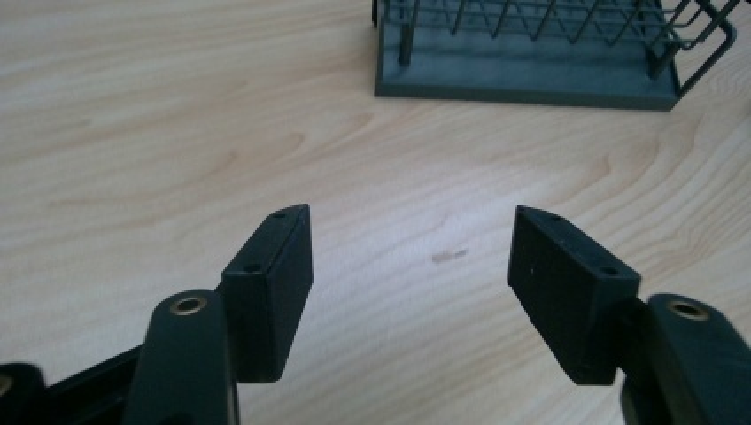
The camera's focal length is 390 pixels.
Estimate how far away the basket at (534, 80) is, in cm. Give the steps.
Physical span ~ 25.2 cm
Edge pixels: (378, 55), (721, 55)
Span in pixels = 721 - 378 = 343 px
Depth = focal length * physical span / span in pixels = 390 * 25.2 / 343 = 28.7 cm
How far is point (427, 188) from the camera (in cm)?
23.3
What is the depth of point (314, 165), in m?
0.235
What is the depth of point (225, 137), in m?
0.241
